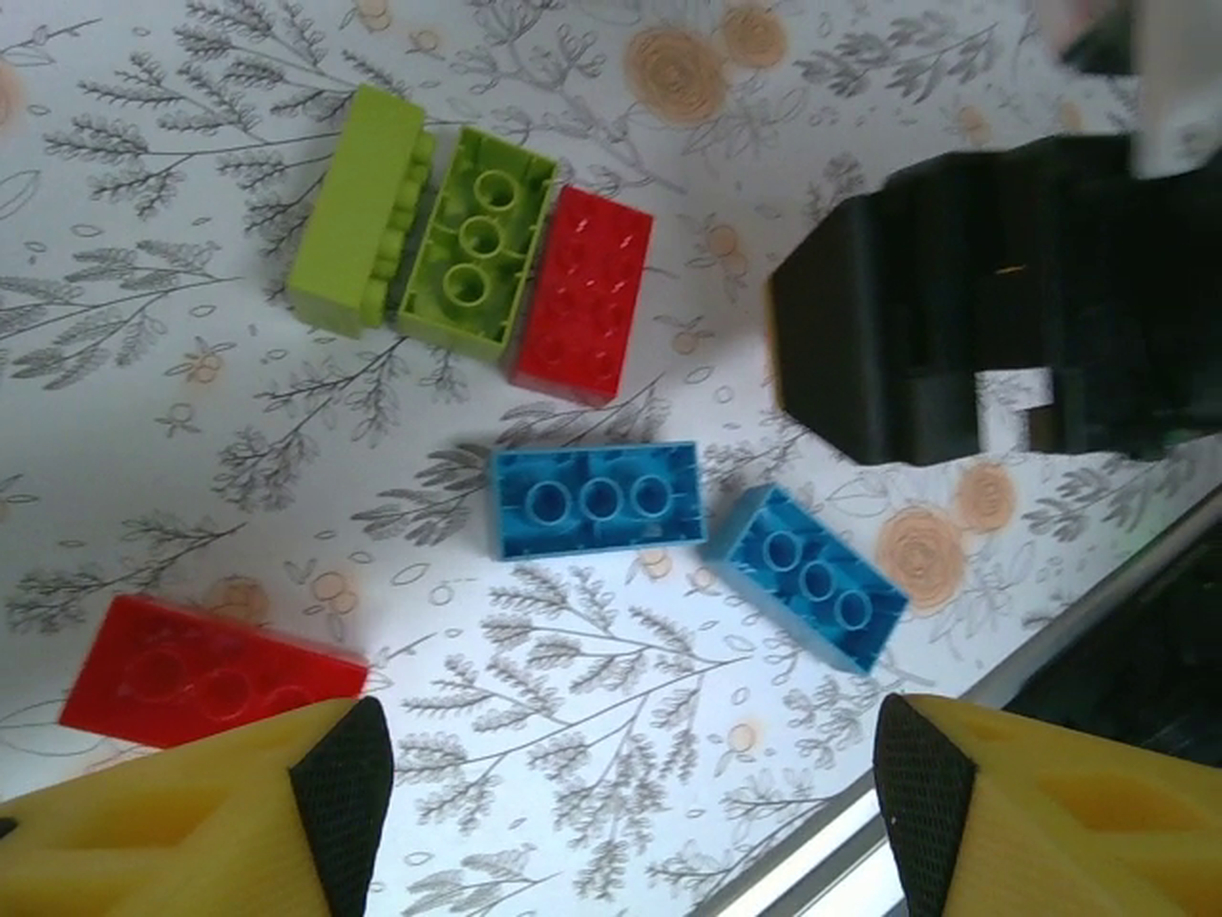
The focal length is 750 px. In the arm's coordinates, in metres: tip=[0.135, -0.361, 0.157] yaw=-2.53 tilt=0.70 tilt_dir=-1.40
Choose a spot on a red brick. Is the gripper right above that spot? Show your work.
Red brick: at (581, 293)
Going straight down, the gripper lands at: (471, 650)
Gap right in the image ≈ 0.028 m
Gap up in the image ≈ 0.108 m
Image right, in the arm's axes = (cos(yaw), sin(yaw)) = (cos(-2.53), sin(-2.53)) = (-0.819, -0.574)
Image up, in the arm's axes = (-sin(yaw), cos(yaw)) = (0.574, -0.819)
Move = gap right × image right + gap up × image up = 0.028 × (-0.819, -0.574) + 0.108 × (0.574, -0.819) = (0.039, -0.105) m
New position = tip + move = (0.135, -0.361) + (0.039, -0.105) = (0.174, -0.466) m
Length of the move = √(0.039² + (-0.105)²) = 0.112 m
Lined up (within 0.02 m)? 0.112 ≥ 0.02, so no
